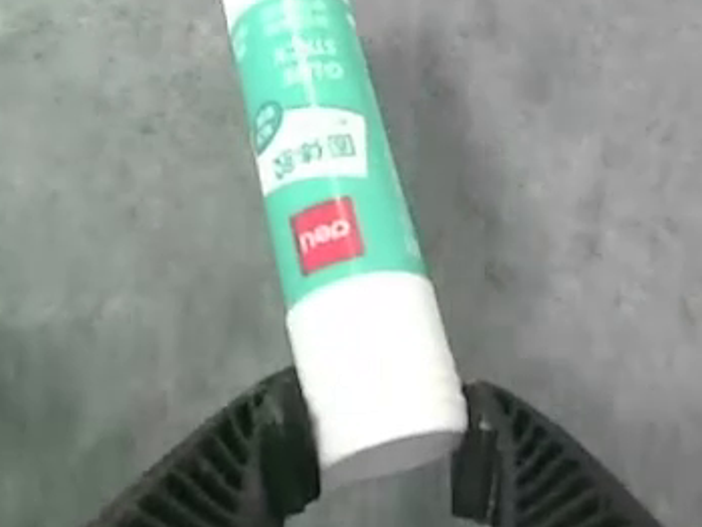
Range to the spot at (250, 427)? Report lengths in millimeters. Roughly 114 mm.
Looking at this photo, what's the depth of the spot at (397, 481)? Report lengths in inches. Somewhere near 6.1 in.
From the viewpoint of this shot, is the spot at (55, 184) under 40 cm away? yes
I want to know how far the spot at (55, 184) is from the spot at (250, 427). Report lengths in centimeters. Around 8.0 cm, point to point.
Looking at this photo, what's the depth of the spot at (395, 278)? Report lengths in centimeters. Around 12.0 cm.
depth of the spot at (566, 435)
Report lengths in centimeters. Depth: 10.9 cm.
